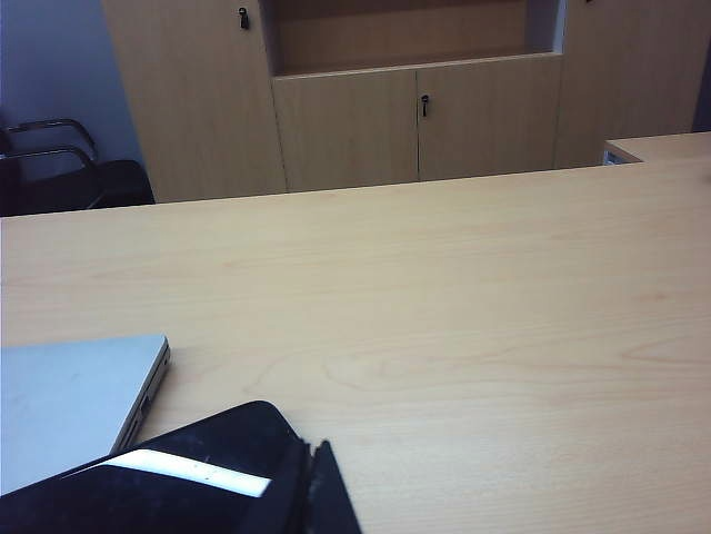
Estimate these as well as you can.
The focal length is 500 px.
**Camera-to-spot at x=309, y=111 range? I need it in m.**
1.82

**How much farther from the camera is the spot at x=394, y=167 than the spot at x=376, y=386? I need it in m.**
1.59

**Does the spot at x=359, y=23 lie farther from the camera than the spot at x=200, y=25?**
yep

